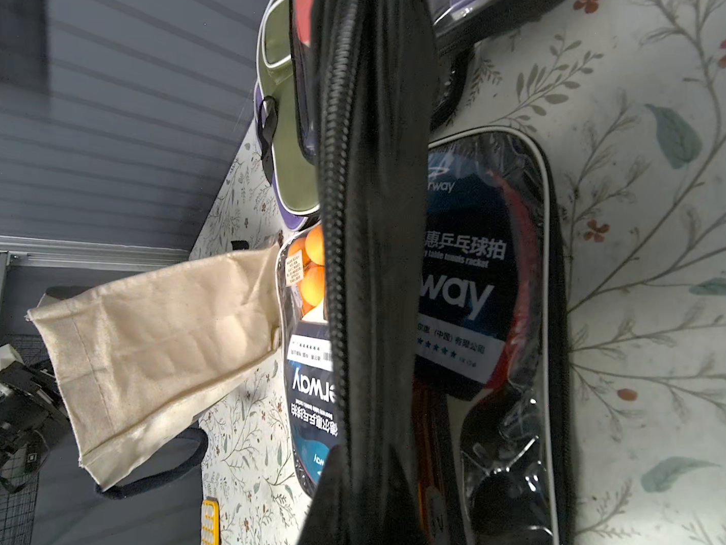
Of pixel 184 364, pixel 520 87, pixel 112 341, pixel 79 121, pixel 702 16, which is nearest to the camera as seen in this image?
pixel 702 16

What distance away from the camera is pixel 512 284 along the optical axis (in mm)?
198

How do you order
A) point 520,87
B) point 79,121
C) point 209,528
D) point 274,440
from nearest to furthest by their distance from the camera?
point 520,87, point 274,440, point 79,121, point 209,528

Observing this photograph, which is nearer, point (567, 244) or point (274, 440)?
point (567, 244)

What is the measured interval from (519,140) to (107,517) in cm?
93.3

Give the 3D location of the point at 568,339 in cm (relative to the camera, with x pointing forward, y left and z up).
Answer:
(19.7, -11.9, -3.6)

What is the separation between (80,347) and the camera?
1.111ft

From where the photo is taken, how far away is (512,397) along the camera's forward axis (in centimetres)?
19.0

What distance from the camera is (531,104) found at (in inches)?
8.63

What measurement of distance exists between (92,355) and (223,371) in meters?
0.126

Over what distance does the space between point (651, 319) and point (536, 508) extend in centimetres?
10.6

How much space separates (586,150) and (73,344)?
45.0cm

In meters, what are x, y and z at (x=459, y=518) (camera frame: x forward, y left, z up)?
(0.203, -0.057, -0.135)

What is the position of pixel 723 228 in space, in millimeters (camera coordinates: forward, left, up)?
(149, -159, 18)

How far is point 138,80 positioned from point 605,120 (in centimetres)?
61.7

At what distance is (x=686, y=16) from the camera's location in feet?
0.528

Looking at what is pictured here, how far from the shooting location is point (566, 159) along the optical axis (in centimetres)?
20.2

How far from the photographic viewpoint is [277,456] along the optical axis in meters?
0.471

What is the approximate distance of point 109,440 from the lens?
333 millimetres

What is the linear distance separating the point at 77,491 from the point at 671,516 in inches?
36.32

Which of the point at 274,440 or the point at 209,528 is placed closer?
the point at 274,440

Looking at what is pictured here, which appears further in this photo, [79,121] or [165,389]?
[79,121]

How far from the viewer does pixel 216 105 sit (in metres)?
0.593
